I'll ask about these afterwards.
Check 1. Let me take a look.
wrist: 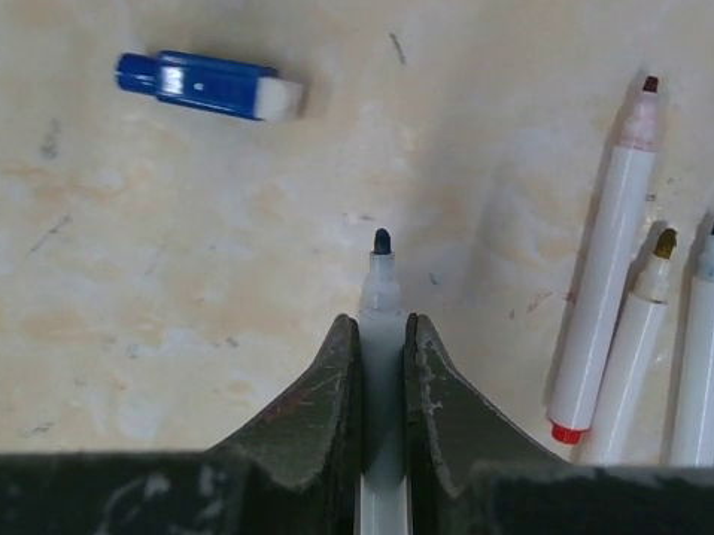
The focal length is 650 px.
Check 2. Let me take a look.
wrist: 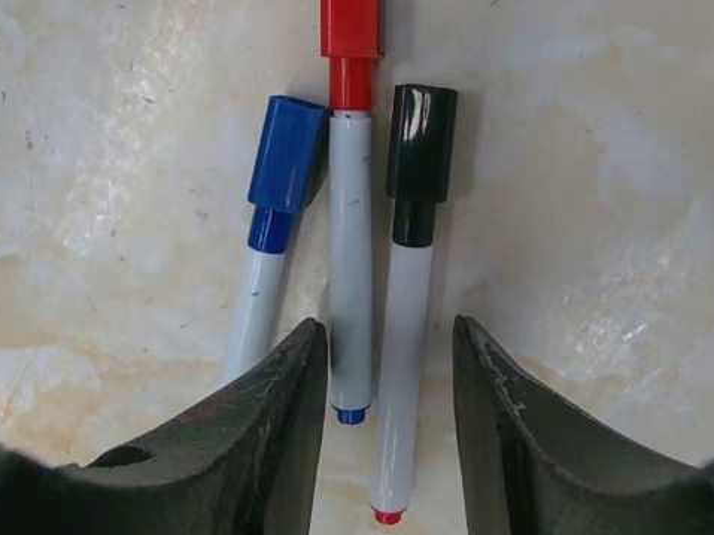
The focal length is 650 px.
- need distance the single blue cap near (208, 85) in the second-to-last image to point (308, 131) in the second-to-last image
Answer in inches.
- 1.0 in
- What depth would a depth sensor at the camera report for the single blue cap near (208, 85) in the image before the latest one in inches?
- 5.6 in
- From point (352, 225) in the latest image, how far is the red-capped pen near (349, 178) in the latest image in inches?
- 0.4 in
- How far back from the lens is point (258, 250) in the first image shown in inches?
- 6.4 in
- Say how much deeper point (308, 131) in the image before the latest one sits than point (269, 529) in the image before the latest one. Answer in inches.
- 4.5 in
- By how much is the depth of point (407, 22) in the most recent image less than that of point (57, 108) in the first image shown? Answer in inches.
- 1.2 in
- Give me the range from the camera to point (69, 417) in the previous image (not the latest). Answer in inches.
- 7.4 in
